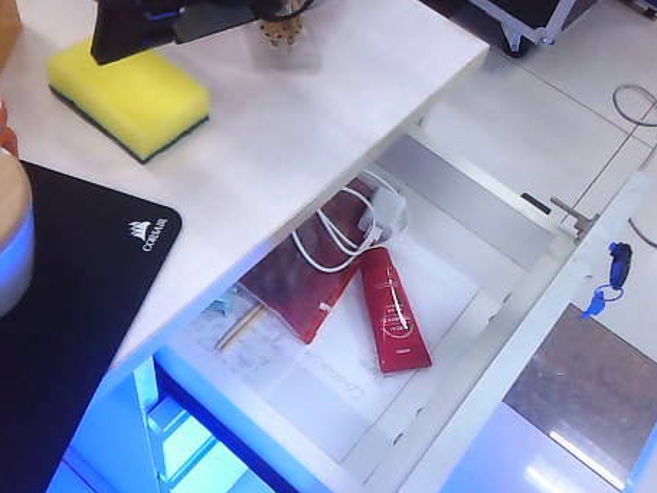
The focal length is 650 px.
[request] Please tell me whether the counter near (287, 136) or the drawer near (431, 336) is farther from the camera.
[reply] The drawer
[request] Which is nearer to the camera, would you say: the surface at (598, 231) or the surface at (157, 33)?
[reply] The surface at (157, 33)
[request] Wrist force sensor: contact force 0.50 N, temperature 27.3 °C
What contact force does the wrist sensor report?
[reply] 0.50 N
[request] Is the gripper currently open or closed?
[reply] It cannot be determined from this image whether the gripper is open or closed.
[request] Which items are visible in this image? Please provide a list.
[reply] Sponge, black mat, desk, drawer, red tube, dark red pouch, white cable, blue key
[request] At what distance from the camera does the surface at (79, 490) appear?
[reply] About 104.0 cm
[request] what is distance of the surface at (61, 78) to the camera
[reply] About 48.0 cm
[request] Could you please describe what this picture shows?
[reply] The picture shows a white desk with a yellow and green sponge and a black mat on top, beside an open drawer holding a red tube, a dark red pouch and a white cable.
